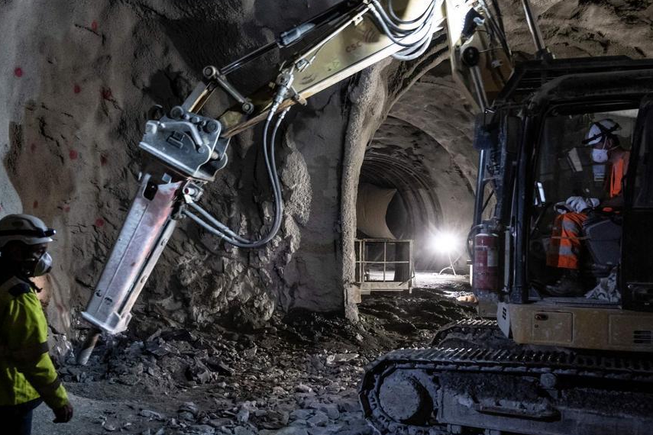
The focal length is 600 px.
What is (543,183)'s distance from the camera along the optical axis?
18.5 ft

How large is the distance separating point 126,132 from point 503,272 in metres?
4.84

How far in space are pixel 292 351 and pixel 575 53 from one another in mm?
7398

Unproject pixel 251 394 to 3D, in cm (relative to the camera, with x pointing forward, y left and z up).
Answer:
(543, 69, -164)

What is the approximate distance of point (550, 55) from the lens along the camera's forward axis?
193 inches

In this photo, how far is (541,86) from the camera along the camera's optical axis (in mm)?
4179

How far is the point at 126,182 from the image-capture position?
7.05 metres

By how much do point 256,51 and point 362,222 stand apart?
1330 cm

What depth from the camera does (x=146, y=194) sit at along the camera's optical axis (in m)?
4.60

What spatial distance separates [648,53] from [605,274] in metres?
7.71

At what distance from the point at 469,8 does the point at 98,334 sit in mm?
4270

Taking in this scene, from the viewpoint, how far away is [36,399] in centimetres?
261

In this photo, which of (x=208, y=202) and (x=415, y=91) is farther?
(x=415, y=91)

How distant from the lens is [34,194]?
6143 mm

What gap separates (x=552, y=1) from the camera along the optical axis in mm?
8483

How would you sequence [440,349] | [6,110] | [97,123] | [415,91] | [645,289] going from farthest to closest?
[415,91] > [97,123] > [6,110] > [440,349] > [645,289]

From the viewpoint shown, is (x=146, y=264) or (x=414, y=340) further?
(x=414, y=340)

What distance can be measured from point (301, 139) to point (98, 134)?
2.53 metres

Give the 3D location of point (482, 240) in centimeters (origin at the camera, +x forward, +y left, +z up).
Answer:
(413, -107, -16)

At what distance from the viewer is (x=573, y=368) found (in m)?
3.75

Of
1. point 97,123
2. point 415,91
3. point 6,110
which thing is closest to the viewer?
point 6,110

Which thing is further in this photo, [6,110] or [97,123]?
[97,123]

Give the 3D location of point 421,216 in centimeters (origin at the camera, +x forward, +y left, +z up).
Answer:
(1726, -275, 2)
